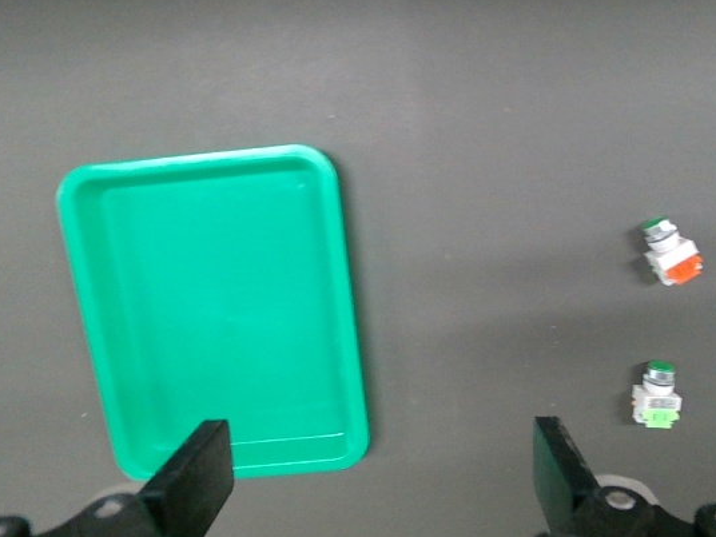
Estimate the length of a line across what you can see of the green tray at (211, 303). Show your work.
Physical size ≈ 26.8 cm
Edge pixels: (85, 333), (353, 300)
Apparent size = √((353 − 85)² + (333 − 300)²) = 270 px
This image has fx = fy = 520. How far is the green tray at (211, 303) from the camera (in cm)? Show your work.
Distance from the camera = focal length × physical size ÷ apparent size = 520 × 26.8 ÷ 270 = 51.6 cm
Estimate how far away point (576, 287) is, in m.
0.528
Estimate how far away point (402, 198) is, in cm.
51.1
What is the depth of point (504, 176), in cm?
50.6
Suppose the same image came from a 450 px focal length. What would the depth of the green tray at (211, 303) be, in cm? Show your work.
Distance from the camera = focal length × physical size ÷ apparent size = 450 × 26.8 ÷ 270 = 44.7 cm
